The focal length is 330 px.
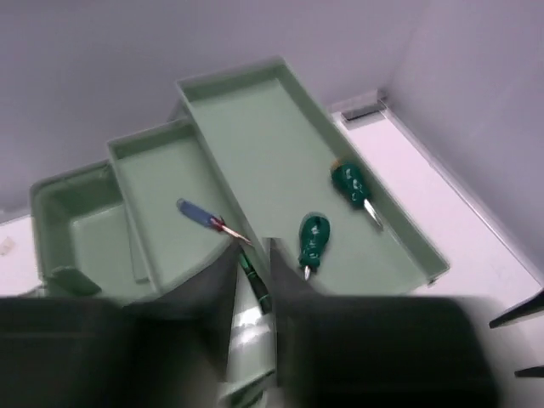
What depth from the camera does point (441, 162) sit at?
0.734 meters

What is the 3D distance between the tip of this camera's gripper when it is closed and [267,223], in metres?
0.247

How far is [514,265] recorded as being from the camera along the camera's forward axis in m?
0.596

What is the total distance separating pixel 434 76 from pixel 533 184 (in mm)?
289

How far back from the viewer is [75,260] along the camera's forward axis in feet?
1.776

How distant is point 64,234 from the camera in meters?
0.545

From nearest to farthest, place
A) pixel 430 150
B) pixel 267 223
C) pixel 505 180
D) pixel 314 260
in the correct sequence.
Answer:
pixel 314 260 < pixel 267 223 < pixel 505 180 < pixel 430 150

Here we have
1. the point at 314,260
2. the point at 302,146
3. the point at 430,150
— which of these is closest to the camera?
the point at 314,260

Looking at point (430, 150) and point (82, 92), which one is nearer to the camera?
point (82, 92)

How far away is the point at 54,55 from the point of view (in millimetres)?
441

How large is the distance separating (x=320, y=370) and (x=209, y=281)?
0.179 feet

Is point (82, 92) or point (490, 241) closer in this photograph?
point (82, 92)

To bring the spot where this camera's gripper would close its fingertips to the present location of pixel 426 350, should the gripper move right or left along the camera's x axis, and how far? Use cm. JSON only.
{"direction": "right", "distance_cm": 2.0}

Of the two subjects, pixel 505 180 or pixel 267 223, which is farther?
pixel 505 180

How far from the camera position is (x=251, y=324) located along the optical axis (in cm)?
39.4

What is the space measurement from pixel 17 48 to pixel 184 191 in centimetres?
27.3

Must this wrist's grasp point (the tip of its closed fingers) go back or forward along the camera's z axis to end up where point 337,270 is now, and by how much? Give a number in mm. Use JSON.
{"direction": "forward", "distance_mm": 220}

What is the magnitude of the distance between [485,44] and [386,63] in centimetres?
20.9

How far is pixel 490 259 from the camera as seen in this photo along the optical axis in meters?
0.600

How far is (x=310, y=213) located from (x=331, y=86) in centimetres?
44.6

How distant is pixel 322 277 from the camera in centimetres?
36.5

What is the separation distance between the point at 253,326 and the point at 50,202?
37.9cm

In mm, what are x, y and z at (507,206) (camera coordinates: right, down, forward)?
(475, 0, 647)

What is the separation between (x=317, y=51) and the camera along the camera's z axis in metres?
0.640

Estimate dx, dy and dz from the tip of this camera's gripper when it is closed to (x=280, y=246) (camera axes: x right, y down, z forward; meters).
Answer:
(0.022, 0.028, 0.233)

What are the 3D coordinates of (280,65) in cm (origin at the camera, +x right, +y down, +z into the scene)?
(2.2, -21.7, 51.1)

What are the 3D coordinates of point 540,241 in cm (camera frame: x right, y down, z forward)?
(51.1, 6.4, 61.4)
